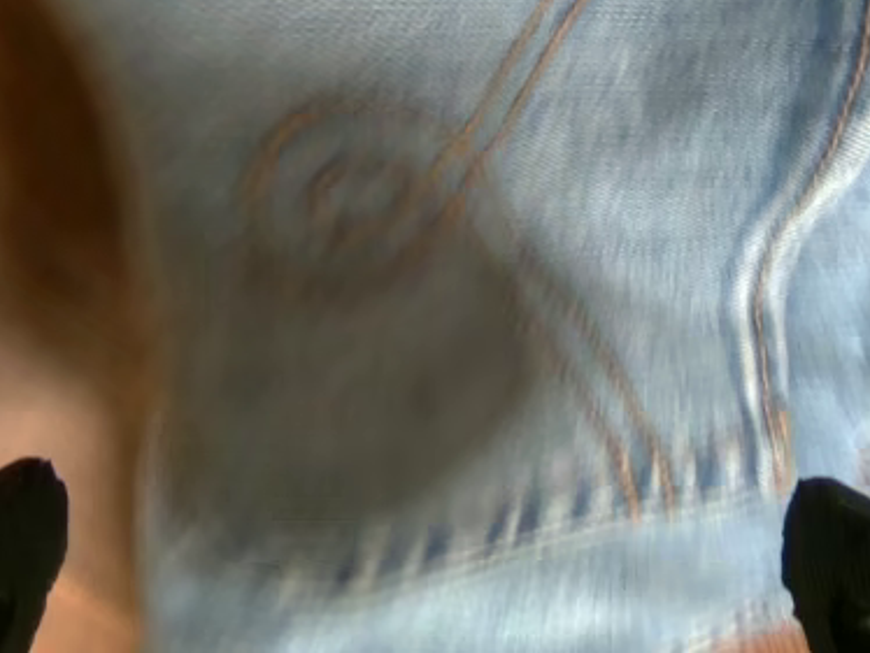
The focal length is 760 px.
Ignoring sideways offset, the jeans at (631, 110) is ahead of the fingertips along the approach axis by 1.5 in.
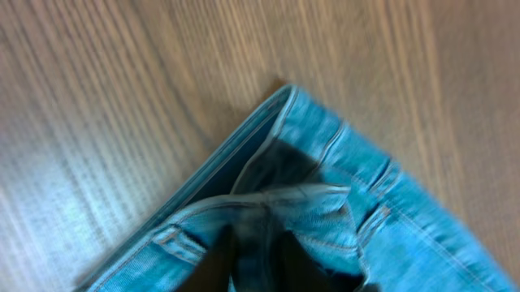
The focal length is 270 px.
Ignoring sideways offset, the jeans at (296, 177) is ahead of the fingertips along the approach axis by 2.9 in.
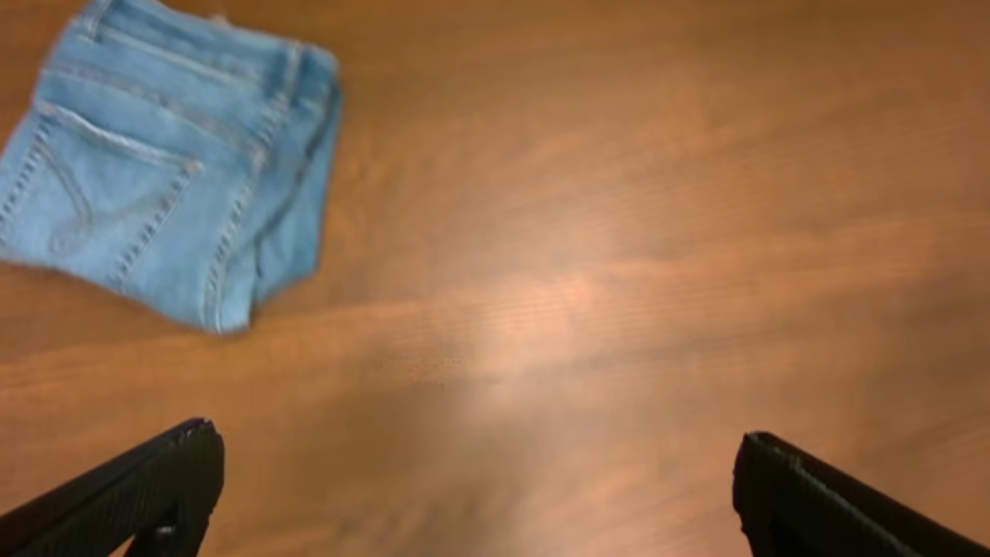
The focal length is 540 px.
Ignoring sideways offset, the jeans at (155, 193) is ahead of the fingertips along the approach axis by 12.3 in.
